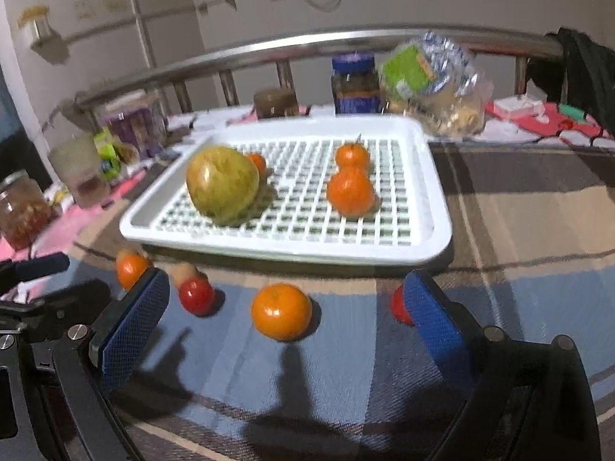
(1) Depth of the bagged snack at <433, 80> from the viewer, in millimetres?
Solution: 357 millimetres
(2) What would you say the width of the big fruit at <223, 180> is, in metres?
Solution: 0.071 metres
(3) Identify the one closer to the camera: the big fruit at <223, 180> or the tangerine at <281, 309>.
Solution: the tangerine
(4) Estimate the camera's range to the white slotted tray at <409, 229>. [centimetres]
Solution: 23.7 centimetres
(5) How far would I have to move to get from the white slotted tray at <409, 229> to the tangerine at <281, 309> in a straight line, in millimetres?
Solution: 132 millimetres
